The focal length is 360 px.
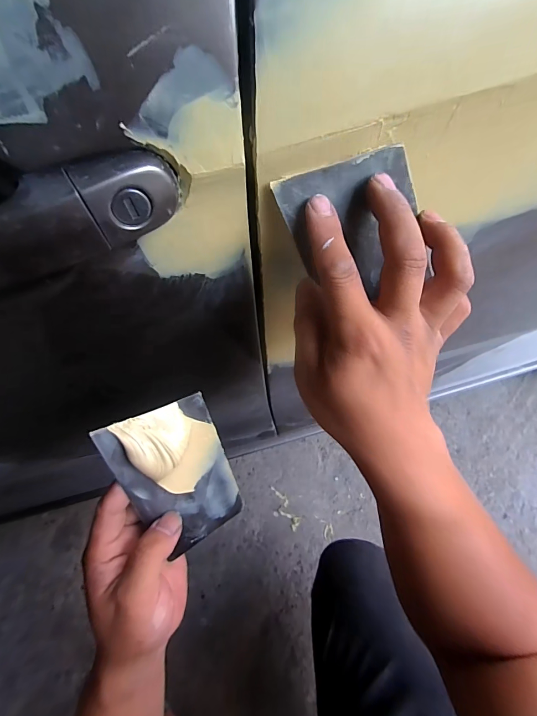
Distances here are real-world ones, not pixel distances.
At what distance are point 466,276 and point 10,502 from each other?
2.052 feet

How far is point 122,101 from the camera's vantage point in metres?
0.158

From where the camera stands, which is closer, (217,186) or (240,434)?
(217,186)

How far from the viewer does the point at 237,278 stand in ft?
0.829

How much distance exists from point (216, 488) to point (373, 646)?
1.190ft

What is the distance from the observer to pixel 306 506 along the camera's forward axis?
851 mm

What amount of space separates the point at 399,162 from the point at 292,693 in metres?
0.858

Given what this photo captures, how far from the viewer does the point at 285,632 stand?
72.1 cm

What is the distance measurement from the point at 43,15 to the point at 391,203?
0.538ft

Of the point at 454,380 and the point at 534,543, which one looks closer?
the point at 454,380

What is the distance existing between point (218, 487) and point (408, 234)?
0.747 ft

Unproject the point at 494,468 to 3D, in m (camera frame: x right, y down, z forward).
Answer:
(0.556, 0.272, 0.887)

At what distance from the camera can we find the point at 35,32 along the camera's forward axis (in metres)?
0.140

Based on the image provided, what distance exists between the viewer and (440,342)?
219 millimetres

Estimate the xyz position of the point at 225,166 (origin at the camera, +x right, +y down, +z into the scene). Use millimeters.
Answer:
(-22, -97, 182)

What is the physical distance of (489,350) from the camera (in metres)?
0.597

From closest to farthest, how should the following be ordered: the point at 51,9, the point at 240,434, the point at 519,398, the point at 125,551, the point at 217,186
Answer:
1. the point at 51,9
2. the point at 217,186
3. the point at 125,551
4. the point at 240,434
5. the point at 519,398

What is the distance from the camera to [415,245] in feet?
0.591

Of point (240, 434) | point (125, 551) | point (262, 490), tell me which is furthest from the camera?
point (262, 490)

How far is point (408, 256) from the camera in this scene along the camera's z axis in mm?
178

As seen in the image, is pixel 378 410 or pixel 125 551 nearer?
pixel 378 410

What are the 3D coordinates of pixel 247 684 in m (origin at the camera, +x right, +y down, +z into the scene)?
(-0.040, 0.620, 0.683)

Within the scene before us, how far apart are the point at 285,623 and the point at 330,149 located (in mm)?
845
